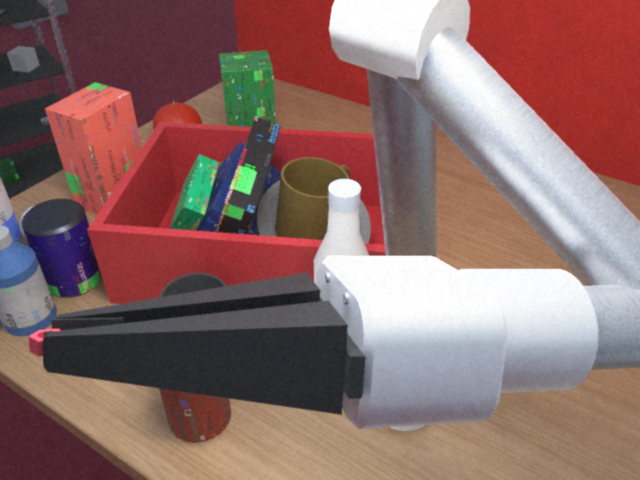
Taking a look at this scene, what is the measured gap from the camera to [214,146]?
91.1 cm

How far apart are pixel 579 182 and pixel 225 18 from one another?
3.55 meters

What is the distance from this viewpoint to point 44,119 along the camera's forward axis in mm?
2196

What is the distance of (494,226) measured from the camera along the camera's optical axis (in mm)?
908

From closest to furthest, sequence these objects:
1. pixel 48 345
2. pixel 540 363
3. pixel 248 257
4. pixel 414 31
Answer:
pixel 48 345 → pixel 540 363 → pixel 414 31 → pixel 248 257

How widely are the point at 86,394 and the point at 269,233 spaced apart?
11.37 inches

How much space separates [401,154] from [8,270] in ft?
1.64

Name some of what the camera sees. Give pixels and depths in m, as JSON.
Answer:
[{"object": "can", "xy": [62, 246], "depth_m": 0.740}]

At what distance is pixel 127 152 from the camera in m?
0.92

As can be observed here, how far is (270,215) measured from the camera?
2.670ft

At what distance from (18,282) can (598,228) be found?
619mm

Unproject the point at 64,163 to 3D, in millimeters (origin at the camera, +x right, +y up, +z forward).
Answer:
(-373, 112, 897)

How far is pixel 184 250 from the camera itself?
713mm

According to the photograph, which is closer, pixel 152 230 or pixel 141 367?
pixel 141 367

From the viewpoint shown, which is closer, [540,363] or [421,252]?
[540,363]

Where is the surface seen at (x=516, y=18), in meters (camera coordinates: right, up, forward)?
(0.306, 0.345, 0.956)

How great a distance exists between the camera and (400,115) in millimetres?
380

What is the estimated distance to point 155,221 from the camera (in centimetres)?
88.9
